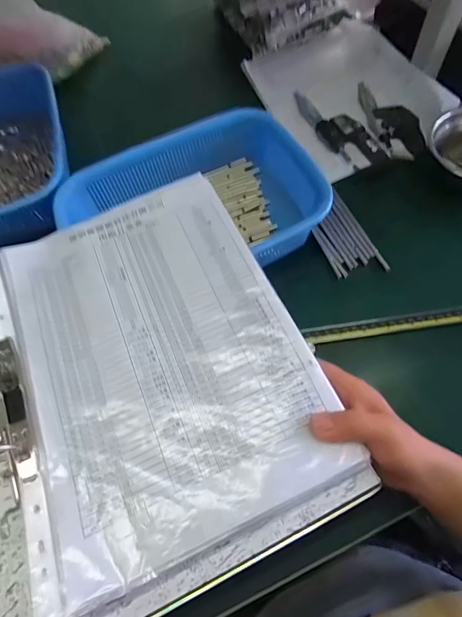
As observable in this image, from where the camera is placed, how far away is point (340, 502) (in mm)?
268

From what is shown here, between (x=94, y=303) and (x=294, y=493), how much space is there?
22.2cm

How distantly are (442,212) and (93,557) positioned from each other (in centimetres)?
53.7

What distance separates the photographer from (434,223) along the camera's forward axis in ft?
1.682

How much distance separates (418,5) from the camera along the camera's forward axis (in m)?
0.462

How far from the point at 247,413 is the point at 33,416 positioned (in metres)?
0.164

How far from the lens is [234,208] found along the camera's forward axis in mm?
462

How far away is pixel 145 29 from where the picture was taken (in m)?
0.676

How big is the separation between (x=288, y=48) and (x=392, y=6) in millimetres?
171

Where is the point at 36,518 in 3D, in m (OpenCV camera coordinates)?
(-0.131, 0.141, 0.248)

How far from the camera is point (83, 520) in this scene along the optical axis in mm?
249

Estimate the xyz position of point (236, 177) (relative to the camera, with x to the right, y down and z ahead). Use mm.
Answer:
(7, -175, 495)

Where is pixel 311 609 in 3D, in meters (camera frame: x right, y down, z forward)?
(0.080, 0.298, 0.366)

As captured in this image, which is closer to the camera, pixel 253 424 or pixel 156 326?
pixel 253 424

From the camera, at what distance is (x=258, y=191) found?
48.5cm

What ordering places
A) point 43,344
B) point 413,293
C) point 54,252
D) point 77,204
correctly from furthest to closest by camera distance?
point 413,293 > point 77,204 > point 54,252 > point 43,344

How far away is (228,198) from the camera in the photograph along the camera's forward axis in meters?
0.474

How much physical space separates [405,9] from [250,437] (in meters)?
0.577

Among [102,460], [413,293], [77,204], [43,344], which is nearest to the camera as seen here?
[102,460]

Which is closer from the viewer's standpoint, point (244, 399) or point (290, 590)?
point (244, 399)

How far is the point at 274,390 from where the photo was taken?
0.280 metres

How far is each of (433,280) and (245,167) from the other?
31.9 centimetres

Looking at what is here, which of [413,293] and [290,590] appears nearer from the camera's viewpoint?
[290,590]
